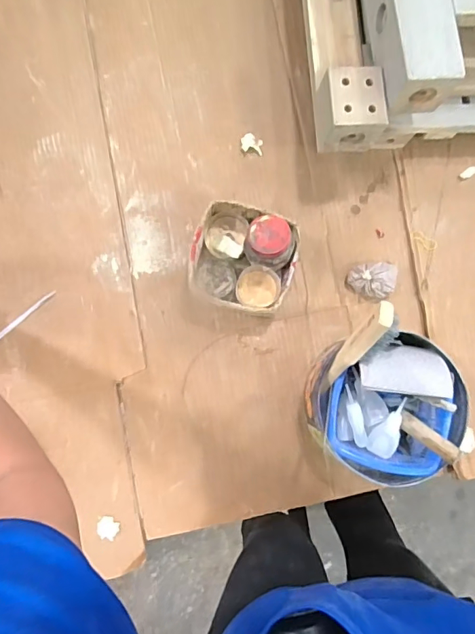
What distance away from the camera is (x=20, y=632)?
0.645ft

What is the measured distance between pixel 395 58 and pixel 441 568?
4.183ft

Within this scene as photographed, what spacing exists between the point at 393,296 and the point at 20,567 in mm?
567

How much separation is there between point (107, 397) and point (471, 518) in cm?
115.4

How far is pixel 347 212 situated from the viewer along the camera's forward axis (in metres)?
0.663

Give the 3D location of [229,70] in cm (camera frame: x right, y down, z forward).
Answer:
(-1.2, -37.3, 68.1)

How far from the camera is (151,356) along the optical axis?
2.053 ft

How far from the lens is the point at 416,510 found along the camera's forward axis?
1260mm

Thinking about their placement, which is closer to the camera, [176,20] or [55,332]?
[55,332]

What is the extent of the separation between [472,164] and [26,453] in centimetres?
70.0

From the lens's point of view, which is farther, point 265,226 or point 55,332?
point 55,332

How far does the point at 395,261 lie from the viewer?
65.5 centimetres

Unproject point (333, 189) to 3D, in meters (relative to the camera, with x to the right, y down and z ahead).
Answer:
(0.142, -0.188, 0.663)

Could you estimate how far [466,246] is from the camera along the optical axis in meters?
0.664

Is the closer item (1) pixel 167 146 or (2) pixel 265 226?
(2) pixel 265 226

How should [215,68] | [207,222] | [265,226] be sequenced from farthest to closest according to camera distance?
[215,68]
[207,222]
[265,226]

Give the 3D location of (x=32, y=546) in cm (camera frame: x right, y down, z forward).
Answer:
(-11.5, 12.9, 25.2)

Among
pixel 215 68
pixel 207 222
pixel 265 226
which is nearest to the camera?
pixel 265 226

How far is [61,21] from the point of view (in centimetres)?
66.5

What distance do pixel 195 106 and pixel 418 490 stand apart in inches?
45.49

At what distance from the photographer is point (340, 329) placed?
64.2cm

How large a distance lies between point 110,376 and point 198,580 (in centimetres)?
87.8

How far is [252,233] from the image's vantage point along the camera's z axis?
1.832 feet
